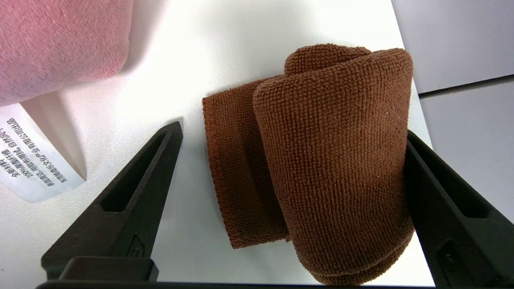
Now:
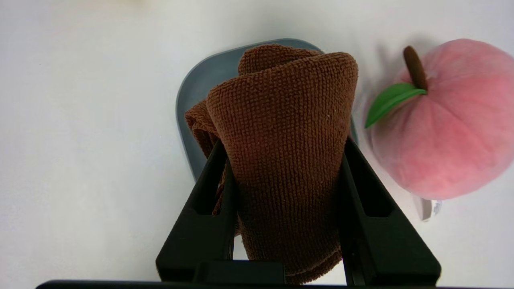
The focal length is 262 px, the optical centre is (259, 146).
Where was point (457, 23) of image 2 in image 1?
out of view
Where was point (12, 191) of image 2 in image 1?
out of view
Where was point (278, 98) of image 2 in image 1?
moved
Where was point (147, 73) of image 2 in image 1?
out of view
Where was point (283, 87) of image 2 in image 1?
moved
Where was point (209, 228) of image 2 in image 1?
on the gripper
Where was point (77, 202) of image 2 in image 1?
out of view
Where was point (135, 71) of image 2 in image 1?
out of view
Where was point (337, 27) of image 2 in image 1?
out of view
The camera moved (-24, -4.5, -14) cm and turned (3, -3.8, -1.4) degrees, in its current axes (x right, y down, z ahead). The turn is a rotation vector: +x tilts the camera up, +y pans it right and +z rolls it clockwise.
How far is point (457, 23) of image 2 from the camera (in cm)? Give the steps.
Match in image 1: out of view, so can't triangulate
Depth ≈ 26.7 cm
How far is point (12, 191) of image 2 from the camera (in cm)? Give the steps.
Match in image 1: out of view, so can't triangulate
Depth ≈ 18.4 cm
